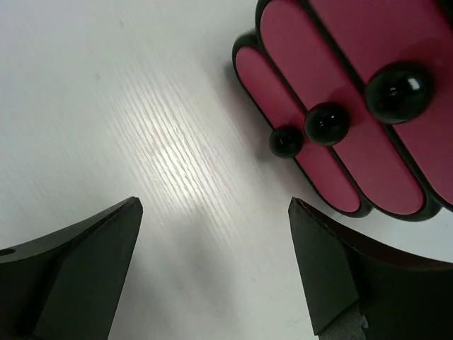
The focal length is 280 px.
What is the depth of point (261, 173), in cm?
27.3
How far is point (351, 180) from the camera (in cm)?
21.3
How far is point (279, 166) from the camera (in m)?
0.28
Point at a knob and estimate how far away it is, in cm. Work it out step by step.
Location: (400, 90)
Edges: (386, 66), (412, 118)
Span in pixels = √((412 - 386)² + (118 - 66)²) = 58 px
Physical span ≈ 2.7 cm
Distance = focal length · physical span / span in pixels = 280 · 2.7 / 58 = 13.0 cm
